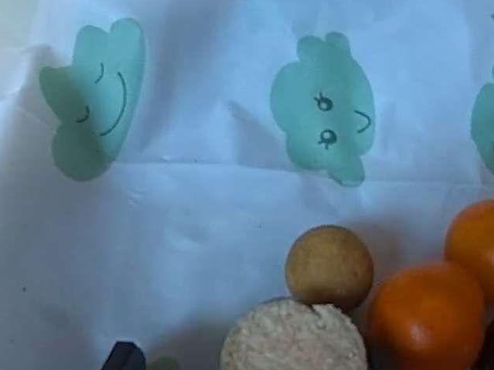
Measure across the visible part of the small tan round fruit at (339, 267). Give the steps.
Actual size ≈ 2.6 cm
Opposite edges: (287, 258), (374, 274)
Apparent size = √((374 - 287)² + (274 - 258)²) = 88 px
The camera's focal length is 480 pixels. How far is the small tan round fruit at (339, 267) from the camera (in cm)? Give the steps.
Depth = focal length · actual size / apparent size = 480 · 2.6 / 88 = 14.2 cm
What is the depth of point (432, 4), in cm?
19.5
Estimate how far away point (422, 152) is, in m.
0.19
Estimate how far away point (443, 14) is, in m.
0.20
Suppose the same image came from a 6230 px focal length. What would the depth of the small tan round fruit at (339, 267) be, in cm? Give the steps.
Depth = focal length · actual size / apparent size = 6230 · 2.6 / 88 = 184.1 cm
